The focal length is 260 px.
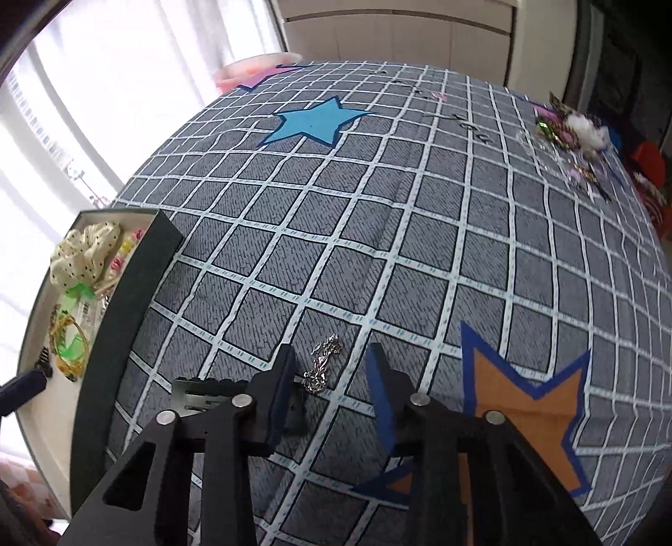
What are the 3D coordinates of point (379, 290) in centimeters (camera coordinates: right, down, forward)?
(2.8, 0.2, 14.3)

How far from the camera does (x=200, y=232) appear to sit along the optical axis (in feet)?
0.607

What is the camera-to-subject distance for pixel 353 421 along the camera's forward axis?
11.3cm

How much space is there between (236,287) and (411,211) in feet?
0.412

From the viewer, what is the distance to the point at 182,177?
233mm

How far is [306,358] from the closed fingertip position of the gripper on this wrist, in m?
0.013

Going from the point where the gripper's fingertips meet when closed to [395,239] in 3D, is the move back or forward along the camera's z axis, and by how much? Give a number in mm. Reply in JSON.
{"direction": "forward", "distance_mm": 27}

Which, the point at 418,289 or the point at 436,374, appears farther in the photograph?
the point at 418,289

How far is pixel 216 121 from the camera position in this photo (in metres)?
0.294

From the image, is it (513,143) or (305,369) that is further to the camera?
(513,143)

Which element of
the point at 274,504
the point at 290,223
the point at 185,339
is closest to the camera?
the point at 274,504

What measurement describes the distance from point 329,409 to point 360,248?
0.094 meters

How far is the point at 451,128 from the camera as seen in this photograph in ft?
0.691

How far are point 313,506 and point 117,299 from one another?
175mm

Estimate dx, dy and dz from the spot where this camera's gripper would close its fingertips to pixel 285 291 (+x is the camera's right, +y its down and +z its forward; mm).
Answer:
(-26, -34, 22)

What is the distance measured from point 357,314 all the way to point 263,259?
0.237 feet

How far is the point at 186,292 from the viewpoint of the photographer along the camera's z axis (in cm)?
16.3

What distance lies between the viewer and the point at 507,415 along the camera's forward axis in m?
0.100

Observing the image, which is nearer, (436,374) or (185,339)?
(436,374)

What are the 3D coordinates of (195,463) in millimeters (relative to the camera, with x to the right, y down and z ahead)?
(-78, 104, 110)

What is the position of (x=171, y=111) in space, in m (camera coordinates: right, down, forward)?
(-0.527, -0.587, 0.597)

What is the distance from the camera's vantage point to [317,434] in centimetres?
11.2

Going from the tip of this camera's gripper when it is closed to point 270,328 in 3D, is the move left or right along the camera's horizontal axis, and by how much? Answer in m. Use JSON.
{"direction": "left", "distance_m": 0.034}

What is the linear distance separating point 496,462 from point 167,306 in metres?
0.199

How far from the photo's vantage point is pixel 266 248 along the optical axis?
16.8 cm

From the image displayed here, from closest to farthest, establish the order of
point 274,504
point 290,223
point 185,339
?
point 274,504 → point 185,339 → point 290,223

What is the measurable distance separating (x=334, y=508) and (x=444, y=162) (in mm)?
253
